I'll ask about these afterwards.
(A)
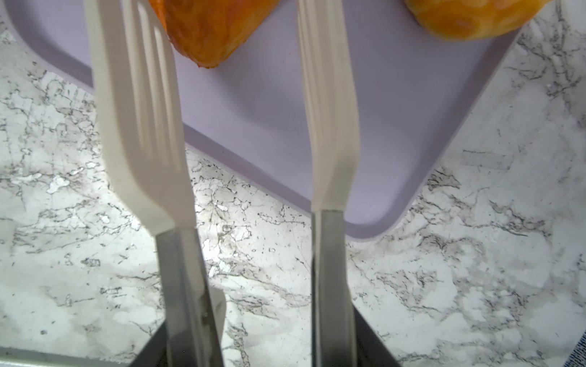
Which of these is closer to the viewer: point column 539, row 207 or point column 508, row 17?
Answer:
Point column 508, row 17
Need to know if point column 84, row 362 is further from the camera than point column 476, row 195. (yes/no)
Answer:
No
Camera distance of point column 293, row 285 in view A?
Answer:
20.4 centimetres
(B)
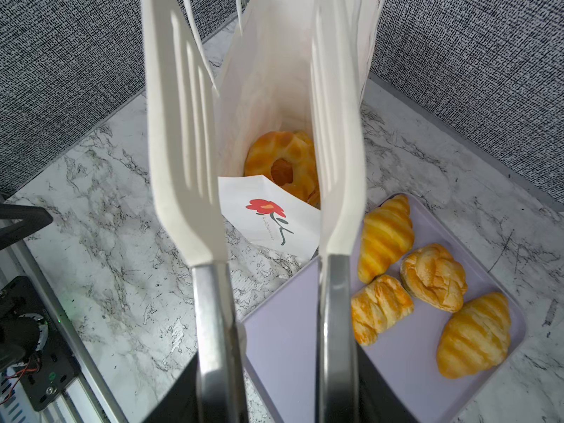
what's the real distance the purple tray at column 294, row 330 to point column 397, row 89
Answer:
49.5 centimetres
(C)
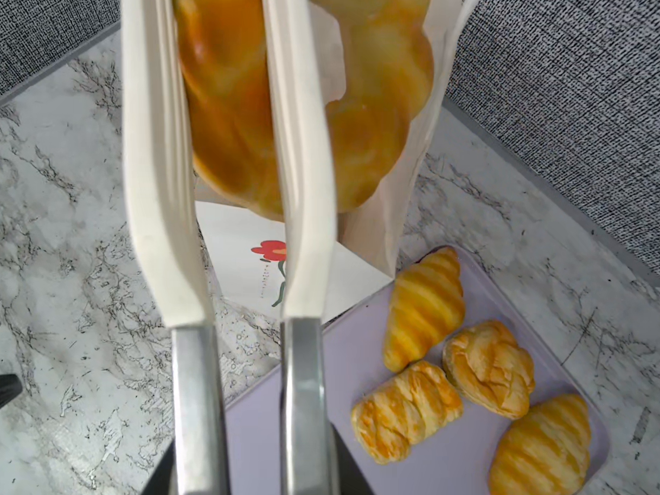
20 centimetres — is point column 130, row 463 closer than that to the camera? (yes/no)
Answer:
No
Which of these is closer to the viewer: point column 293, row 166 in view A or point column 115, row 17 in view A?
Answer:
Point column 115, row 17 in view A
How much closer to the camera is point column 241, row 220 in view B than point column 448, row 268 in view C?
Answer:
17.2 centimetres
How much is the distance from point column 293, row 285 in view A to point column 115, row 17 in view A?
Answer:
19.3 centimetres
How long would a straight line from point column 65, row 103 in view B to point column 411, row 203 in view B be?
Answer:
72.0 centimetres
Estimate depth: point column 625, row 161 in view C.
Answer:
51.2 centimetres
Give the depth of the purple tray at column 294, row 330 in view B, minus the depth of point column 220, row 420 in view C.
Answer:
31.2 centimetres
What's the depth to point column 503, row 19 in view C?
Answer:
48.8 centimetres
